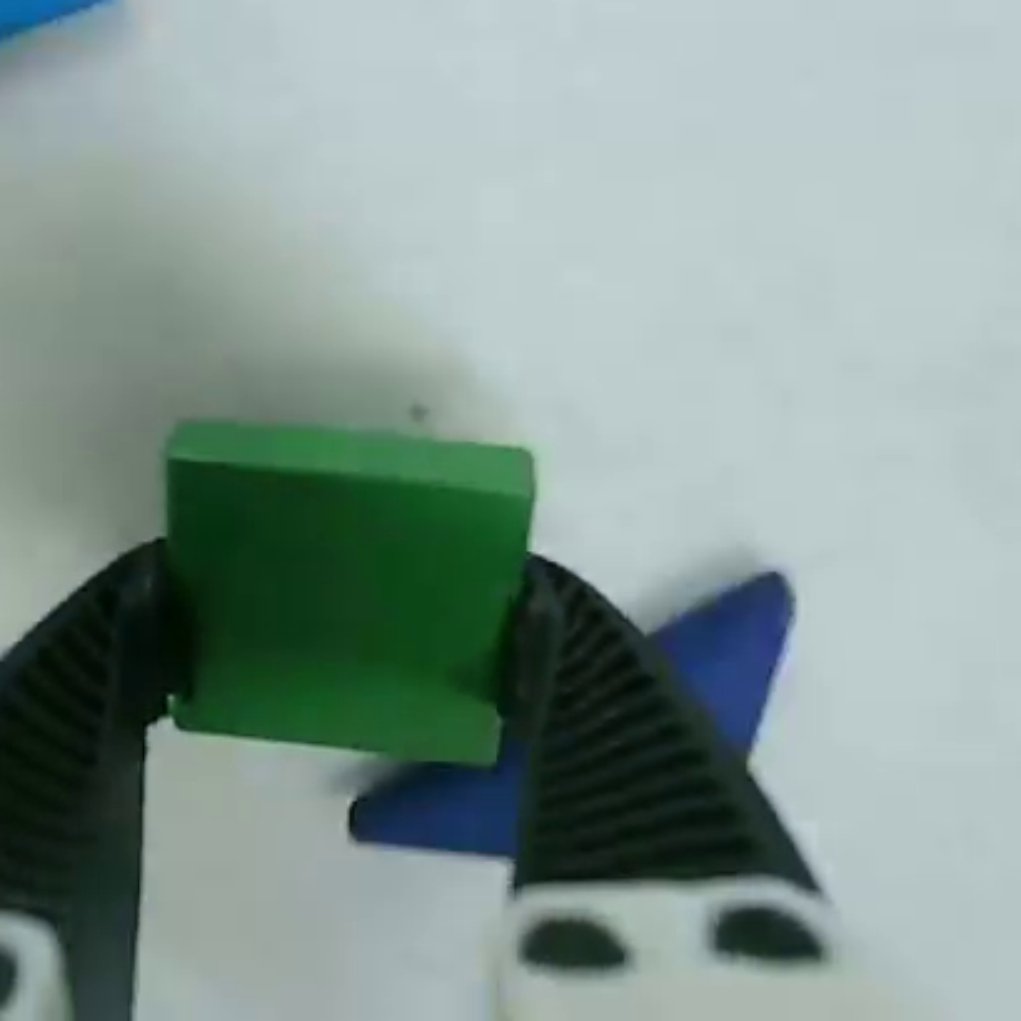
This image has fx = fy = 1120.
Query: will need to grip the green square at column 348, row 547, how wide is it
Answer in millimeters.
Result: 34 millimeters
